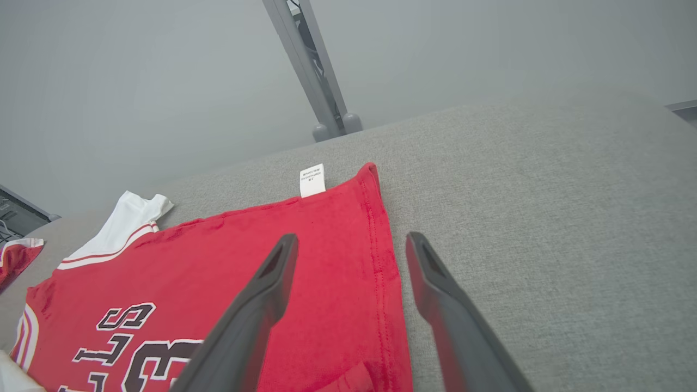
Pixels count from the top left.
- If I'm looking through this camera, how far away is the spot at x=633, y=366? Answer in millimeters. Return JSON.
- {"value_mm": 126}
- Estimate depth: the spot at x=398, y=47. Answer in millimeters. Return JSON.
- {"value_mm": 486}
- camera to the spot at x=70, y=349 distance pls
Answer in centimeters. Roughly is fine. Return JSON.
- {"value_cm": 23}
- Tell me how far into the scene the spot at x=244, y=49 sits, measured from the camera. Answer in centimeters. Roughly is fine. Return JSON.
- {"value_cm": 49}
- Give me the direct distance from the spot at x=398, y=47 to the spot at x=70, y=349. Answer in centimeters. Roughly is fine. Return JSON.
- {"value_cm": 61}
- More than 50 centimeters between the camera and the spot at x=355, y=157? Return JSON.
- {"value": false}
